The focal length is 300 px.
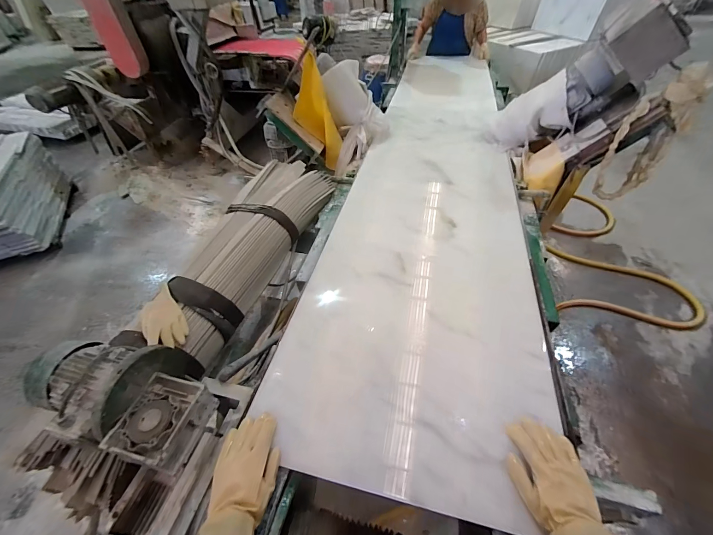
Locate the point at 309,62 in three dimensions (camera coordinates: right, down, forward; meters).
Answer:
(-0.194, -0.856, 1.261)

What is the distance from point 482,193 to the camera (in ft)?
3.751

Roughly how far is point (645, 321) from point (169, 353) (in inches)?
82.69

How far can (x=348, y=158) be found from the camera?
1416mm

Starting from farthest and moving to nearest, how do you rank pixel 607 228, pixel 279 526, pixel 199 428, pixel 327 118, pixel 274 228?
pixel 607 228, pixel 327 118, pixel 274 228, pixel 199 428, pixel 279 526

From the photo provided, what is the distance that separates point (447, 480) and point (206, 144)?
2693mm

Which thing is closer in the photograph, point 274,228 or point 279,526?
point 279,526

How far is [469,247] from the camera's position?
955 mm

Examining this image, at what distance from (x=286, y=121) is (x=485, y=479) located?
1361mm

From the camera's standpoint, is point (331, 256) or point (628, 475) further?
point (628, 475)

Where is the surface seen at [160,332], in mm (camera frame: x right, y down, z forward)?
(-534, 177, 822)

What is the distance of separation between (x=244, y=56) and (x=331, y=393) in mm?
2686

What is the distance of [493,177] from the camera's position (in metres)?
1.210

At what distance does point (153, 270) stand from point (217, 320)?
4.673ft

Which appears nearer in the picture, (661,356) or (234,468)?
(234,468)

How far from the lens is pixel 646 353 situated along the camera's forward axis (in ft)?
4.784

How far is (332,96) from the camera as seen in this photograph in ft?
4.368

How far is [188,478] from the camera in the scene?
565 mm

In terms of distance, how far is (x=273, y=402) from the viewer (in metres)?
0.625

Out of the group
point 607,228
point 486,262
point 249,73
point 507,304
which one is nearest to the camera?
point 507,304

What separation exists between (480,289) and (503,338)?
14.4 cm

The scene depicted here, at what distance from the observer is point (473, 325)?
2.618ft

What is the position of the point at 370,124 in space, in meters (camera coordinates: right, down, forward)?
(0.067, -0.672, 1.417)
